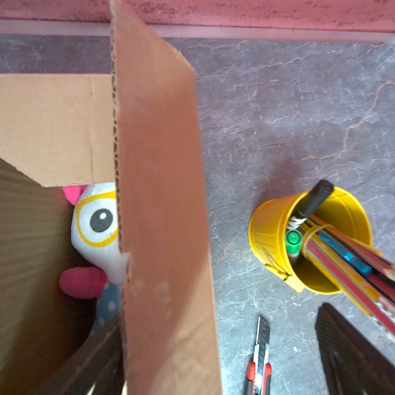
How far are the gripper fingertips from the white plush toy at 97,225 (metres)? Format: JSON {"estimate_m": 0.164}
